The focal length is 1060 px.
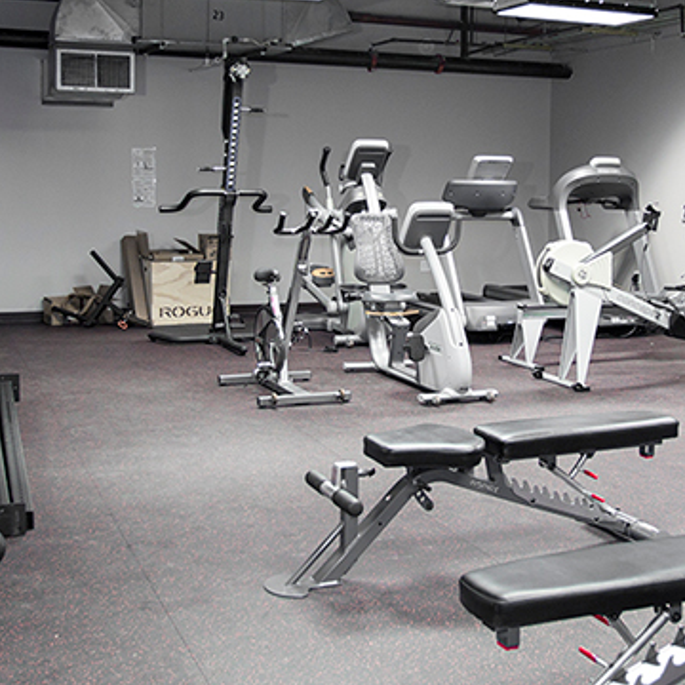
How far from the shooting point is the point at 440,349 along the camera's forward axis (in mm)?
6489

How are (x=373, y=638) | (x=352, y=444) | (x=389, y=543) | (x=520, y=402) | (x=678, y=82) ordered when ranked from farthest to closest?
1. (x=678, y=82)
2. (x=520, y=402)
3. (x=352, y=444)
4. (x=389, y=543)
5. (x=373, y=638)

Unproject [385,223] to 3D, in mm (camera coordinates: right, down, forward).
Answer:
(279, -770, 6955)

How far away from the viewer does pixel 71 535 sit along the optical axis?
3.91m

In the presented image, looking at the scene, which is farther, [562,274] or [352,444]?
[562,274]

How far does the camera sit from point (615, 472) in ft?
15.8

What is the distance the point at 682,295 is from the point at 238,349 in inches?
141

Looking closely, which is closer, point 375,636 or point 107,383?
point 375,636

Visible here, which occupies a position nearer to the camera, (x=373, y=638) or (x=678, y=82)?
(x=373, y=638)

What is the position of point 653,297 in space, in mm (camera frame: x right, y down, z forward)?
(2268, -323, 7767)

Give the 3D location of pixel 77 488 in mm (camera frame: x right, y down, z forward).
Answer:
(-1142, 627, 4551)

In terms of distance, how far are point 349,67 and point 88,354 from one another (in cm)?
439

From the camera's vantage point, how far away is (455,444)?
3277 millimetres

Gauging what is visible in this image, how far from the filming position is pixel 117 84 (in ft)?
30.2

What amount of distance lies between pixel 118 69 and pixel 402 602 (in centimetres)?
701

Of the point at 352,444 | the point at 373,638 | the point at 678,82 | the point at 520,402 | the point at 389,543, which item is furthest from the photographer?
the point at 678,82

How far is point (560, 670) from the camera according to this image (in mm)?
2771

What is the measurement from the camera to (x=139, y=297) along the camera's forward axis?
397 inches

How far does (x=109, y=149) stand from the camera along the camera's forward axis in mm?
10246

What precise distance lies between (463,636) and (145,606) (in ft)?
3.23

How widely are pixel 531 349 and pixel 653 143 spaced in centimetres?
347

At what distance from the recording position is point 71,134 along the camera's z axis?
10.1 m

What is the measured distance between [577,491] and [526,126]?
823 cm
